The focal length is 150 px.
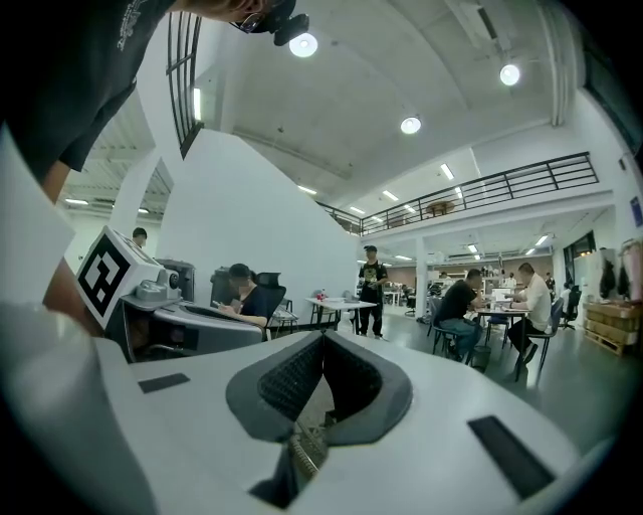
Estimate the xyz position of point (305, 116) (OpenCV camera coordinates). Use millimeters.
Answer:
(-555, -4431, 3749)

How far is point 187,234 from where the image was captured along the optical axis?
67.71 inches

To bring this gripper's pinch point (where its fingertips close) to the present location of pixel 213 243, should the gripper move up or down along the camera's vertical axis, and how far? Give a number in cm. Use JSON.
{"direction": "up", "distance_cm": 24.8}

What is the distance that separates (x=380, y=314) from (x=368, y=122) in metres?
5.356

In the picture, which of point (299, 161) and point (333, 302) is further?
point (299, 161)

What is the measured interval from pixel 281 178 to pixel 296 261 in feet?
5.333

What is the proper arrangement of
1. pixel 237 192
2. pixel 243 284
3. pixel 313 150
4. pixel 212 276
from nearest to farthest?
pixel 243 284 < pixel 212 276 < pixel 237 192 < pixel 313 150

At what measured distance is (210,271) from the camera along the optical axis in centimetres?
187.0

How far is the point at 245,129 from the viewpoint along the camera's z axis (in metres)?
4.069

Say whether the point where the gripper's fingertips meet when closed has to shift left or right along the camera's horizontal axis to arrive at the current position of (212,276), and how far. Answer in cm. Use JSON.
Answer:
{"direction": "left", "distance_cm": 127.3}

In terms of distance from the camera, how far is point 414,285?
6639 mm

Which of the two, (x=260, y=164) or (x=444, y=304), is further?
(x=260, y=164)

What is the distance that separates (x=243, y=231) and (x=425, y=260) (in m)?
4.187

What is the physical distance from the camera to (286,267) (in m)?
2.573

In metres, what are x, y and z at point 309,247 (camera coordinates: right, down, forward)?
(-0.260, -0.178, 2.884)

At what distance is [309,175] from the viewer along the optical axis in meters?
6.408

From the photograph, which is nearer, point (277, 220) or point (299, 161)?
point (277, 220)

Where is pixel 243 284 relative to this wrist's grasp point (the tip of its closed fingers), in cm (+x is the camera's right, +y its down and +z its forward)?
(-61.5, 15.6, 98.9)

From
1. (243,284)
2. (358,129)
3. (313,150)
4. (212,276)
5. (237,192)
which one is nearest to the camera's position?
(243,284)

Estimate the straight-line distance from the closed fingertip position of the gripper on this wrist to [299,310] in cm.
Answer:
270.6

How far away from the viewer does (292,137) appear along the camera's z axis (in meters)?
4.575

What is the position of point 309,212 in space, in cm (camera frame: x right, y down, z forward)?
(-27.4, -89.5, 297.9)

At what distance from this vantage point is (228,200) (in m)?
2.098

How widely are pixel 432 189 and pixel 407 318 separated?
563.9cm

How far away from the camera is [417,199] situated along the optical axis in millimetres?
4079

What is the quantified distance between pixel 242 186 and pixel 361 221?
15.277 feet

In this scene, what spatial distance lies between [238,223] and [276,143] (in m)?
4.594
